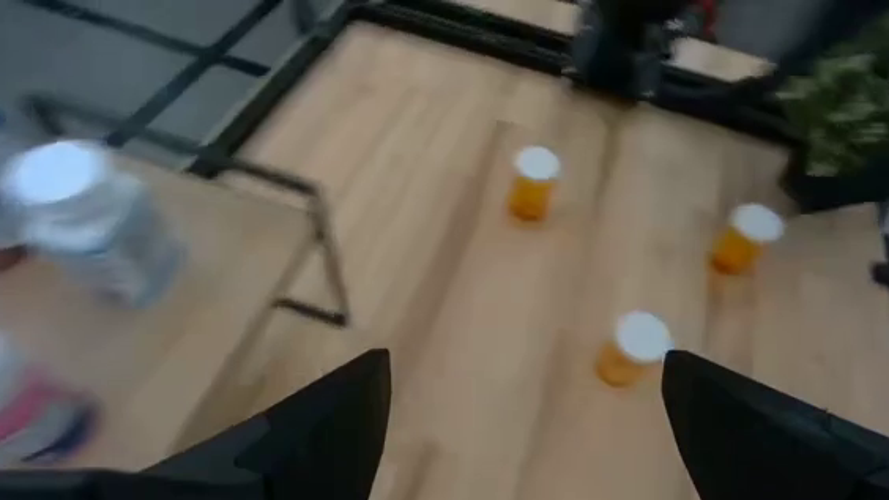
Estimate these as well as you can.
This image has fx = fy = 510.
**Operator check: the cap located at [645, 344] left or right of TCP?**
right

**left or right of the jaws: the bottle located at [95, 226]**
left

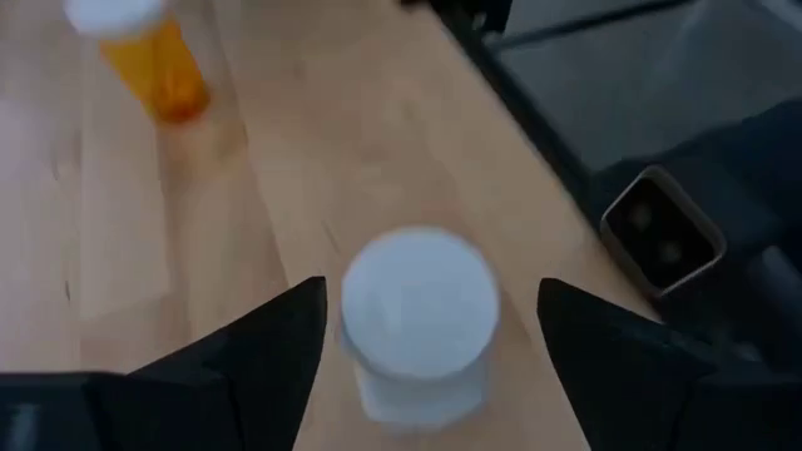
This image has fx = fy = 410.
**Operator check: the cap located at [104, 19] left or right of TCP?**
left

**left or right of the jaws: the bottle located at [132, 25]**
left

